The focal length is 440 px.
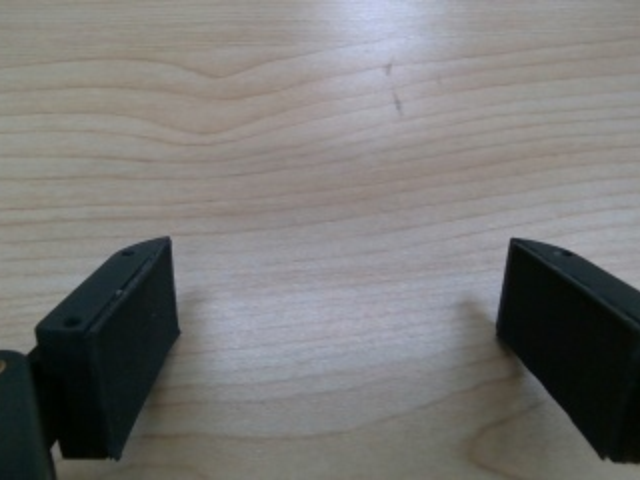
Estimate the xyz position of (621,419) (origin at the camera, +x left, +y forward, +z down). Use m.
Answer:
(-0.044, 0.065, 0.026)

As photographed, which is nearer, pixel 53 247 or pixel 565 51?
pixel 53 247

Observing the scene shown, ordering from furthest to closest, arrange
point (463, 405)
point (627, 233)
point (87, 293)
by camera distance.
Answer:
point (627, 233) > point (463, 405) > point (87, 293)

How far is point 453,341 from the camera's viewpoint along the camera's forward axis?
0.11m

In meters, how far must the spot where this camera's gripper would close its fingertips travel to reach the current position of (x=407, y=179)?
0.04

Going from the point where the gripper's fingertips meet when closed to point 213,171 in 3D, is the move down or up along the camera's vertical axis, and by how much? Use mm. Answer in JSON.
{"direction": "up", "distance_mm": 28}

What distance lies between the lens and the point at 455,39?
158 mm

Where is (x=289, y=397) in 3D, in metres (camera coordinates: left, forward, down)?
(0.007, 0.099, 0.036)

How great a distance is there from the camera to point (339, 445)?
0.310 ft

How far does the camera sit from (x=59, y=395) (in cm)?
6.1

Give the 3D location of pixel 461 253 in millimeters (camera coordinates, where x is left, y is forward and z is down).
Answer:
(-37, 118, 3)

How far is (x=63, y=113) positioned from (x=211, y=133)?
0.164ft

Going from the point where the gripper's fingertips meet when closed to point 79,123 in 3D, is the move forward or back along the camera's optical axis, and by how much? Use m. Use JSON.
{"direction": "forward", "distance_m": 0.020}

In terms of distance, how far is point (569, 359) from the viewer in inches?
2.95

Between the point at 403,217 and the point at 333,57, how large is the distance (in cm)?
6.7

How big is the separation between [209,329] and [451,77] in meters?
0.11

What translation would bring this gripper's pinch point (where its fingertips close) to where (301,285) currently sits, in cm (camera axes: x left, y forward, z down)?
(0.9, -0.2, 0.4)

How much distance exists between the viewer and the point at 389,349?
0.344 feet

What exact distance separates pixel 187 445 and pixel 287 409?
0.91 inches

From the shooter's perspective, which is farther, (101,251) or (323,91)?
(323,91)

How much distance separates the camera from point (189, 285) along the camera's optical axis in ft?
0.36

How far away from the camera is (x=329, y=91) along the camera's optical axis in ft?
0.47

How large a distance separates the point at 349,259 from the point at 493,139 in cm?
6.2

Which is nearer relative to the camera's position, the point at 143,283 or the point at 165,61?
the point at 143,283

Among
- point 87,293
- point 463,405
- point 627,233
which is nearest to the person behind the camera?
point 87,293

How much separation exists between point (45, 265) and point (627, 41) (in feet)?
0.67

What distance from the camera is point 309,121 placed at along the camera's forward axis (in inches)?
5.38
